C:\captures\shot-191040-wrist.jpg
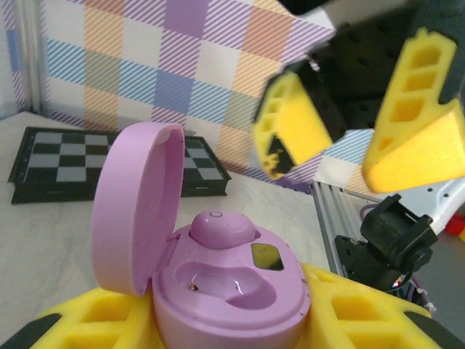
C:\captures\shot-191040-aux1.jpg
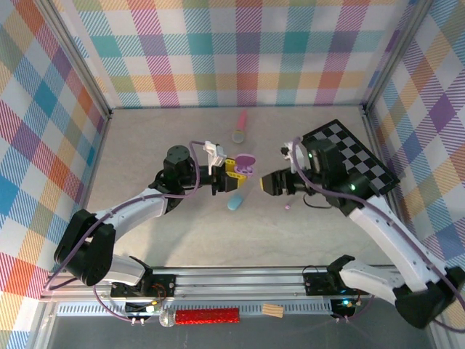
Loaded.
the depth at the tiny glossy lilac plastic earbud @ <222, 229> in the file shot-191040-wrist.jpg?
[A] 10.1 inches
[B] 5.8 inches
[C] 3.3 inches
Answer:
C
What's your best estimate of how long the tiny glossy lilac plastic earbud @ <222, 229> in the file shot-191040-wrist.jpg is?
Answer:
0.8 inches
